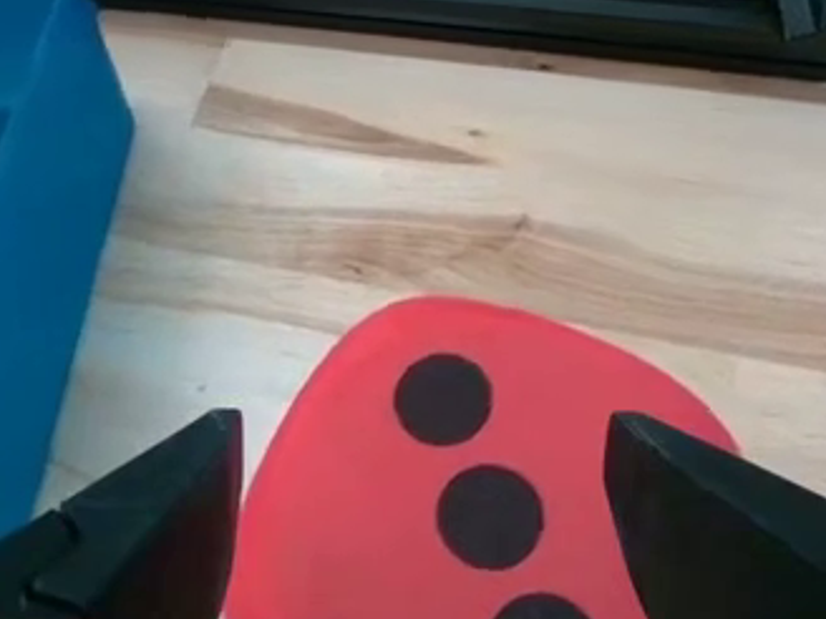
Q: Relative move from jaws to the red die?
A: Right by 3 mm, down by 37 mm and forward by 10 mm.
